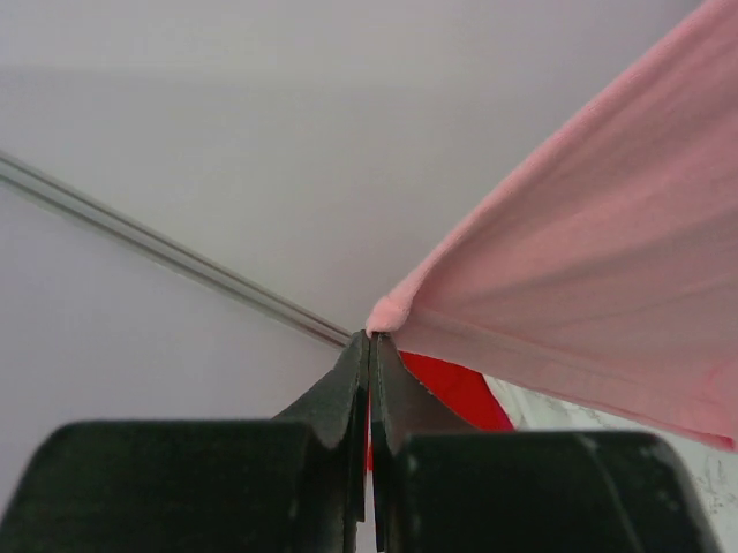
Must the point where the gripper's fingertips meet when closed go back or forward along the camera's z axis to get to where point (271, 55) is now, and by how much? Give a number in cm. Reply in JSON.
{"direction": "forward", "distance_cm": 39.1}

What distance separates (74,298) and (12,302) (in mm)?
59

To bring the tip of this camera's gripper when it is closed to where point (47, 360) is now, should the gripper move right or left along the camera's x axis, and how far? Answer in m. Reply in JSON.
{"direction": "left", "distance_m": 0.323}

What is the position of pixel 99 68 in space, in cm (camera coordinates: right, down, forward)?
(-31.7, -24.1, 51.2)

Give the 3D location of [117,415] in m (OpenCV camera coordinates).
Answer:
(-0.264, 0.140, 0.456)

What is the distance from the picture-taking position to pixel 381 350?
117 millimetres

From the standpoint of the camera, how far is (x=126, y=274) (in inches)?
22.90

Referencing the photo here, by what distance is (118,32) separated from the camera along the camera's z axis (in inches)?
19.41

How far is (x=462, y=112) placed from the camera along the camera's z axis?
2.086ft

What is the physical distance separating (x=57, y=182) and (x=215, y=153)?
0.670ft

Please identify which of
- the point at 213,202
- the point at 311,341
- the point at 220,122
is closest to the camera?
the point at 220,122

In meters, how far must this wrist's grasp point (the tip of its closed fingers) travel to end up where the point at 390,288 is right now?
0.679

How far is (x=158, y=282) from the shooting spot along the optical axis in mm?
613

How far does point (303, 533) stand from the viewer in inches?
1.44

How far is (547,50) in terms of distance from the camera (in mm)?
603

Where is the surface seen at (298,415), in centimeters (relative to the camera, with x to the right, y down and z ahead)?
(-1.3, 2.4, 7.8)

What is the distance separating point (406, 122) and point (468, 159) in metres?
0.121

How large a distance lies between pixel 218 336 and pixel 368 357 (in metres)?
0.569

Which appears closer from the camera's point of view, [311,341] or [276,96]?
[276,96]

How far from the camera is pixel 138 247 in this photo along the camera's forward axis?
627 mm

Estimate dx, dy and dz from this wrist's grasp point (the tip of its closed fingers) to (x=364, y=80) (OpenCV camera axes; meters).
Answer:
(-0.012, -0.275, 0.431)

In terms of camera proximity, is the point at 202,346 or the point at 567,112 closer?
the point at 202,346

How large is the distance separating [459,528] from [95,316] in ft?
1.903

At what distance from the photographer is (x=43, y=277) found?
1.623ft

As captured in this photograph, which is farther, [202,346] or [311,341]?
[311,341]

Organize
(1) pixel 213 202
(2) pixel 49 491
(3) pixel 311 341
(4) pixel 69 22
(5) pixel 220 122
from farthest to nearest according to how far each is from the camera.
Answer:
1. (3) pixel 311 341
2. (1) pixel 213 202
3. (5) pixel 220 122
4. (4) pixel 69 22
5. (2) pixel 49 491

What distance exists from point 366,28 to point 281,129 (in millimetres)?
164
